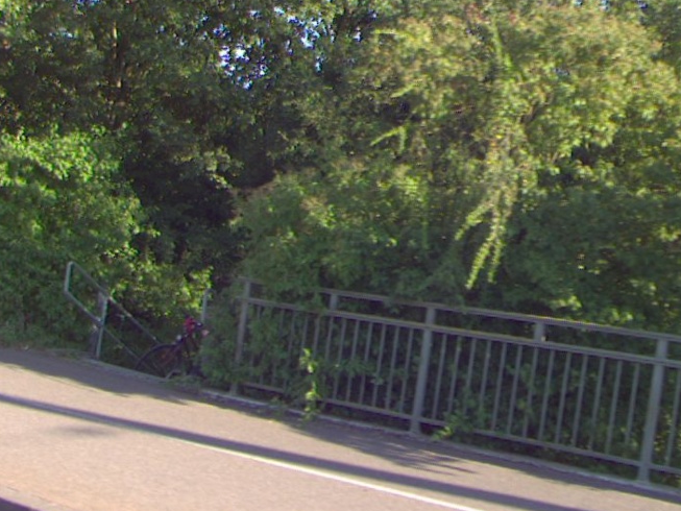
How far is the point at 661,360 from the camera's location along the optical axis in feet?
27.1

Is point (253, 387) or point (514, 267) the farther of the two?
point (253, 387)

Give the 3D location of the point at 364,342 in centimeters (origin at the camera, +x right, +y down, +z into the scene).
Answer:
(24, 82, 997)

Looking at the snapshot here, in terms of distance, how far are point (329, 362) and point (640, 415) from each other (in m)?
3.04

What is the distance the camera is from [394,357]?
10.1 metres

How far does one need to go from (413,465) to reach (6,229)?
7.00 m

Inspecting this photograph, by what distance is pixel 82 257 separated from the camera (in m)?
12.9

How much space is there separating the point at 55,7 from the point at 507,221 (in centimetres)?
1136

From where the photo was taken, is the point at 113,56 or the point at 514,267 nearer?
the point at 514,267

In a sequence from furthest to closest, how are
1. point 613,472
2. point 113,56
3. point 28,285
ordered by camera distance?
point 113,56 > point 28,285 > point 613,472

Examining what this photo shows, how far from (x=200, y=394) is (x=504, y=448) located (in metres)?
3.33

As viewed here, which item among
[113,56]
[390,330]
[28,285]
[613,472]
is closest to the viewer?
[613,472]

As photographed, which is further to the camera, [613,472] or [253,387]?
[253,387]

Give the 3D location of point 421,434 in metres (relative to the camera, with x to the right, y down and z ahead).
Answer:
(0.78, 1.64, 9.68)

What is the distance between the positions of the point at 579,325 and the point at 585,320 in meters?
0.30

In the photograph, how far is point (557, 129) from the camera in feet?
30.1

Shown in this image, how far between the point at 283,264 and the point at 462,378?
209cm

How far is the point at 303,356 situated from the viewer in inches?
406

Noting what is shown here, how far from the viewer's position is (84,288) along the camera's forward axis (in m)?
12.9

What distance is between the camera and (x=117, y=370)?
11985 millimetres

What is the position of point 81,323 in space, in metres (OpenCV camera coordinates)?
(-3.29, 0.85, 13.27)

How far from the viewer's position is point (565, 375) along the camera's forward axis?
29.9 ft

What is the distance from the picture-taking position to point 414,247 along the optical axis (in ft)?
31.2
